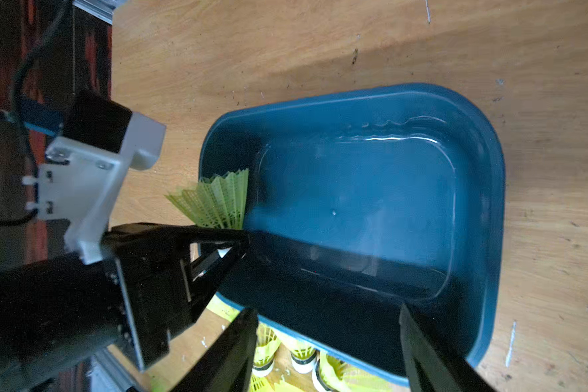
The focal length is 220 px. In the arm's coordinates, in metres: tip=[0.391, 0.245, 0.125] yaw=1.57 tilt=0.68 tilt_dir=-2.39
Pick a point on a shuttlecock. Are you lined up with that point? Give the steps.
Shuttlecock: at (211, 202)
Spot straight below the gripper: (385, 257)
Offset right in the picture ≈ -0.130 m
Offset up in the picture ≈ 0.044 m
Picture right, in the arm's axes = (cos(yaw), sin(yaw)) = (cos(1.57), sin(1.57)) = (0.001, 1.000)
Picture up, in the arm's axes = (-sin(yaw), cos(yaw)) = (-1.000, 0.001)
Move = offset right × picture right + offset up × picture up = -0.130 × (0.001, 1.000) + 0.044 × (-1.000, 0.001) = (-0.044, -0.130) m
New position = tip + move = (0.391, 0.245) + (-0.044, -0.130) = (0.347, 0.115) m
Distance to move = √((-0.044)² + (-0.130)²) = 0.137 m
Lined up (within 0.02 m)? 0.137 ≥ 0.02, so no
